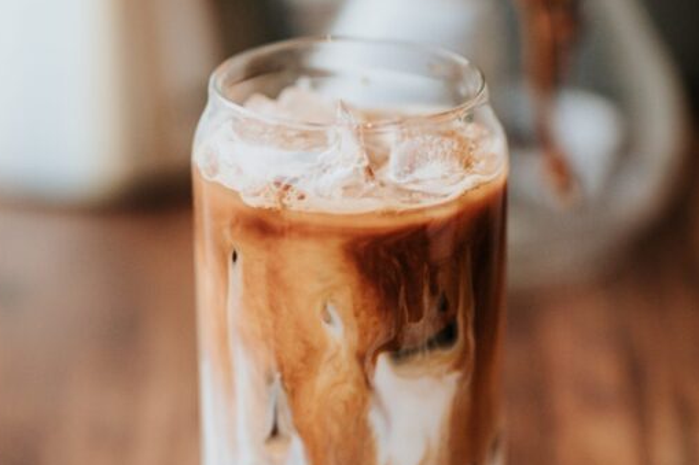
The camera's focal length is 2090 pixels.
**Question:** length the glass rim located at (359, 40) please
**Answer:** About 6.7 cm

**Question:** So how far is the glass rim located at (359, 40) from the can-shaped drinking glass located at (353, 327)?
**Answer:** About 8.0 cm

